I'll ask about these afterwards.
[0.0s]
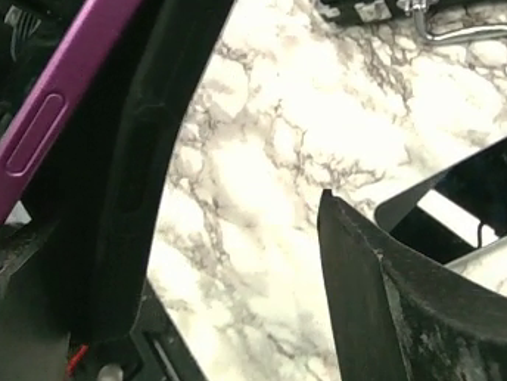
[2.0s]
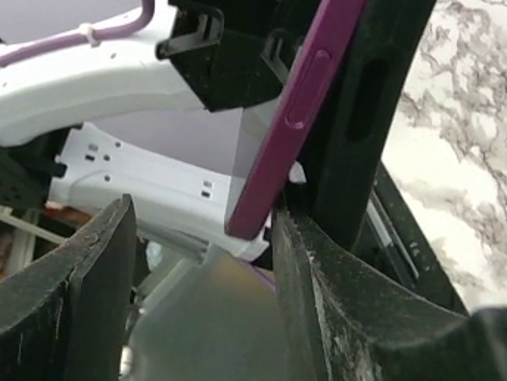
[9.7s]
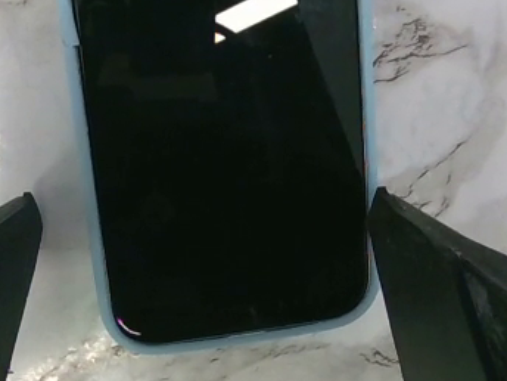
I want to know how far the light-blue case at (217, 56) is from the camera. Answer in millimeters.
140mm.
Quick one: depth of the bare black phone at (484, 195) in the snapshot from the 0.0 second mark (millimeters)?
It's about 434mm away.
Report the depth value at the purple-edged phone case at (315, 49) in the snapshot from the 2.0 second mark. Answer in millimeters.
That's 102mm.
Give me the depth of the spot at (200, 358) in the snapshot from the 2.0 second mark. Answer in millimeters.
It's roughly 805mm from the lens.
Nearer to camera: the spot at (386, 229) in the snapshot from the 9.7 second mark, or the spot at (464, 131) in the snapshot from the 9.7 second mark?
The spot at (386, 229) in the snapshot from the 9.7 second mark is nearer the lens.
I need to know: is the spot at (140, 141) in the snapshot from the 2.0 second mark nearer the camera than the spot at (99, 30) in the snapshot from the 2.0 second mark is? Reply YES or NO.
NO
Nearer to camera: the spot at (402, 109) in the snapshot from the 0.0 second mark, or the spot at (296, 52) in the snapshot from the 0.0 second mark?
The closer one is the spot at (402, 109) in the snapshot from the 0.0 second mark.
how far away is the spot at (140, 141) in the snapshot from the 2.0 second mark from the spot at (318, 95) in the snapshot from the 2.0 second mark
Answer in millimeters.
Around 722mm.
